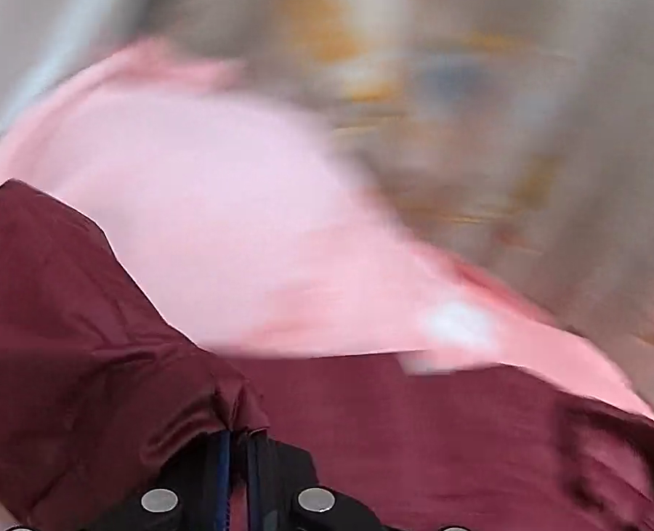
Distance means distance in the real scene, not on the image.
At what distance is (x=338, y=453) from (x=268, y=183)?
21.8cm

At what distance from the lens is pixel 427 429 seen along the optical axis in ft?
0.990

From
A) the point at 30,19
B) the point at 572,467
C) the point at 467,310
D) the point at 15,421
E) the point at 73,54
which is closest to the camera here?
the point at 15,421

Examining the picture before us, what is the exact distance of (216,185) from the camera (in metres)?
0.336

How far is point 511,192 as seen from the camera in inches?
18.93

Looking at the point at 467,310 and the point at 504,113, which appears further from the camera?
the point at 467,310

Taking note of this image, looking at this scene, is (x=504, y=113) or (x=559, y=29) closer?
(x=559, y=29)

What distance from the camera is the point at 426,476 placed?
282 mm

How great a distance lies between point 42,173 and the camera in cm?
29.2

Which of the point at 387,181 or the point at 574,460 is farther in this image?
the point at 387,181

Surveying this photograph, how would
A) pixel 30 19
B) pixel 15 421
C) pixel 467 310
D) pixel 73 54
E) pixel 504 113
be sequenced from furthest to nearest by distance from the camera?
pixel 467 310
pixel 504 113
pixel 73 54
pixel 30 19
pixel 15 421

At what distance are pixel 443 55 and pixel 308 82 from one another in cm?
15.3

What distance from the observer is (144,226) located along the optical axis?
292 millimetres

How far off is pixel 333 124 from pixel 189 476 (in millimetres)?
471

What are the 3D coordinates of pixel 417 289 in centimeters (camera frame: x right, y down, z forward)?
(9.3, 2.3, 45.2)

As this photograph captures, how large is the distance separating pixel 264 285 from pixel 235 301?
0.025m

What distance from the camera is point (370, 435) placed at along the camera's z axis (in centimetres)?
28.4

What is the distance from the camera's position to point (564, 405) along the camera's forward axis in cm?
41.2

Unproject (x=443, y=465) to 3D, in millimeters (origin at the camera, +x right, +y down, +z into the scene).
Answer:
(90, 141, 296)

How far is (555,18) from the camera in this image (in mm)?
352

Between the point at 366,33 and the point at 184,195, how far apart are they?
0.269 metres

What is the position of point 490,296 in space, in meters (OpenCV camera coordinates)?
(0.214, 0.037, 0.556)

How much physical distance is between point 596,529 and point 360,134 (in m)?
0.499
